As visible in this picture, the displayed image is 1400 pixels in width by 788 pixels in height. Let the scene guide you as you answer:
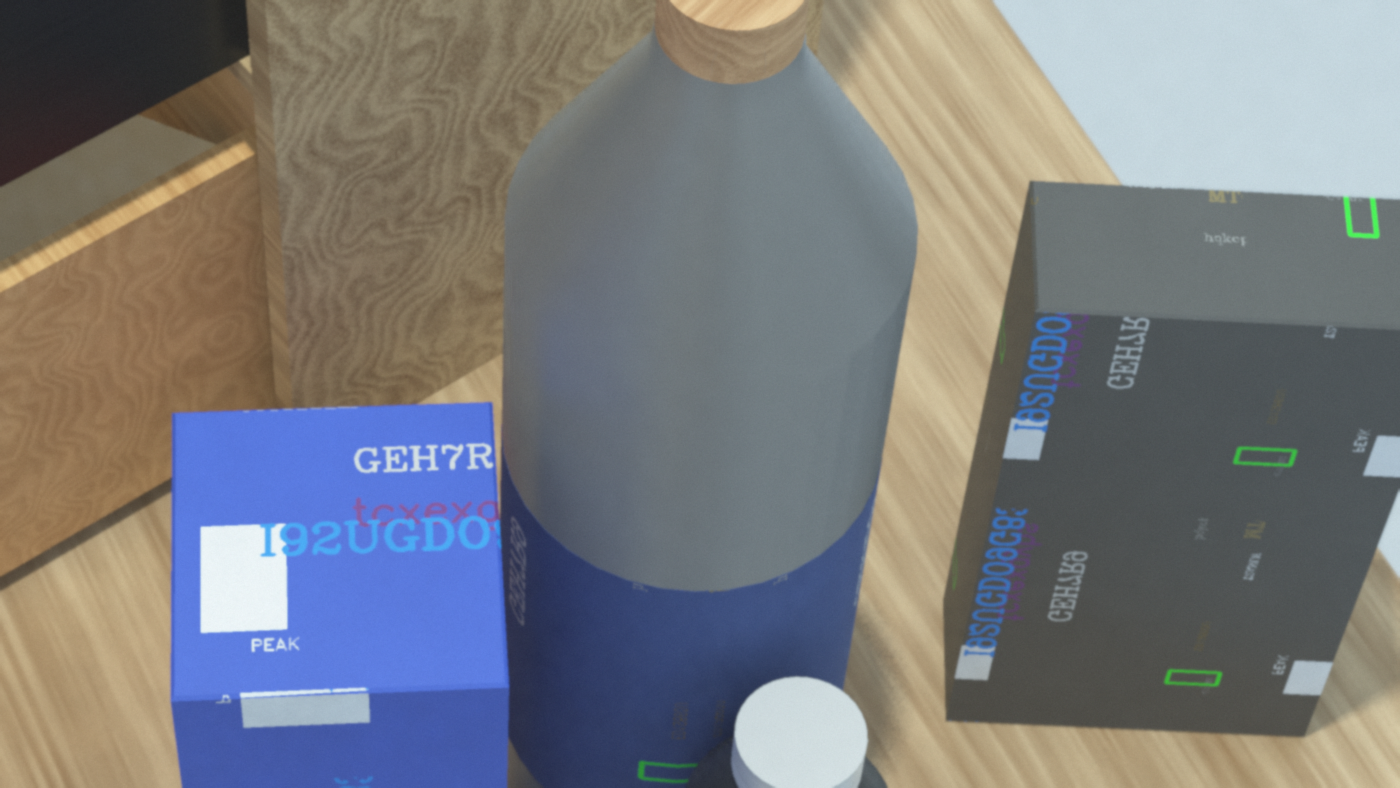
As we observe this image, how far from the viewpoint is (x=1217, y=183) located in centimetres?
206.6

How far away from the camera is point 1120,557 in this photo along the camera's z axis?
889mm

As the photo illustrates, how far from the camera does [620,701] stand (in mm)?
838

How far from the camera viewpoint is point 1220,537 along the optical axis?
88.1 centimetres

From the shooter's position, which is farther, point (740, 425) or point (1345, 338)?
point (1345, 338)

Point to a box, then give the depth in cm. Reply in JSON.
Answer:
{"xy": [1177, 459], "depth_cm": 85.4}

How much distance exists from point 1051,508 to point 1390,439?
0.084 meters

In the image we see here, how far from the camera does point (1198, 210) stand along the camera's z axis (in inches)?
32.50

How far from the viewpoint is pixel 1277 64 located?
6.960ft

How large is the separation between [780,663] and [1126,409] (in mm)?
101

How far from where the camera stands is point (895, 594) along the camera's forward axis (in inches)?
38.58

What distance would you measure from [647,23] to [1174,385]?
0.197 m

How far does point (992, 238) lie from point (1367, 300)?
9.89 inches

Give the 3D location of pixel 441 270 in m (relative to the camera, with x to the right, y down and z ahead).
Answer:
(-0.070, -0.034, 0.966)

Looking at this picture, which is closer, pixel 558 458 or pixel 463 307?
pixel 558 458

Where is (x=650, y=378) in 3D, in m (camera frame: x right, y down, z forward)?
(-0.010, -0.003, 0.731)

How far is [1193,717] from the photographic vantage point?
95.3cm

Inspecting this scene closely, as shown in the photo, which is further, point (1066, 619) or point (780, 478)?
point (1066, 619)
